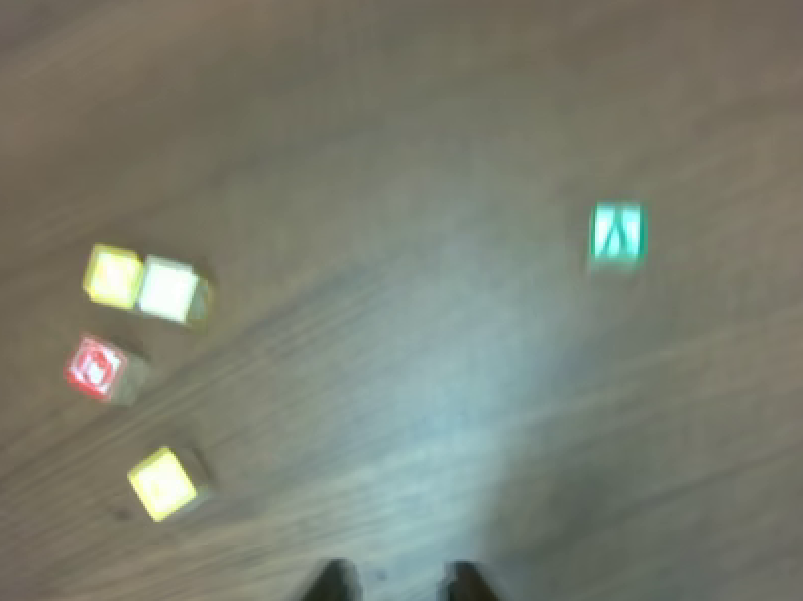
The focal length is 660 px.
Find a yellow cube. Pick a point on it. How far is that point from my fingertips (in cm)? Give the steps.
Where the fingertips would meet: pixel (394, 596), depth ~ 9.5 cm
Yellow cube: pixel (162, 483), depth ~ 37.3 cm
Forward = object depth - fingertip depth = 37.3 - 9.5 = 27.8 cm
Right of the fingertips ~ -13.3 cm
Down from the fingertips ~ 3.8 cm
Total distance = sqrt(forward**2 + right**2 + down**2) = sqrt(27.8**2 + (-13.3)**2 + 3.8**2) = 31.1 cm
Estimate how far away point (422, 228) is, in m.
0.40
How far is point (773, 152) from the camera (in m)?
0.38
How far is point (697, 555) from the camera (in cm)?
35.7
